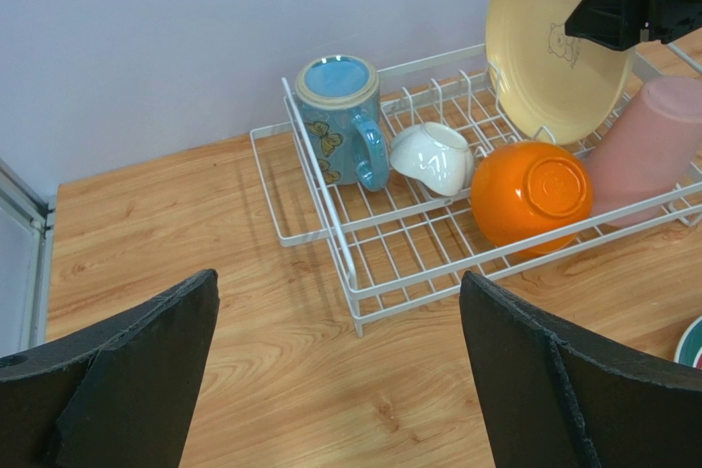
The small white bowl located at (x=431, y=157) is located 31 centimetres from the end effector's fingertips.
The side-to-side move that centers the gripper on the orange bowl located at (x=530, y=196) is 17 centimetres right.
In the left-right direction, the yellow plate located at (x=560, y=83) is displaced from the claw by 23 centimetres right.
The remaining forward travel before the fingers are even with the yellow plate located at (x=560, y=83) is 33 centimetres.
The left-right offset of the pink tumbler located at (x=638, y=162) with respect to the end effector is 27 centimetres right.
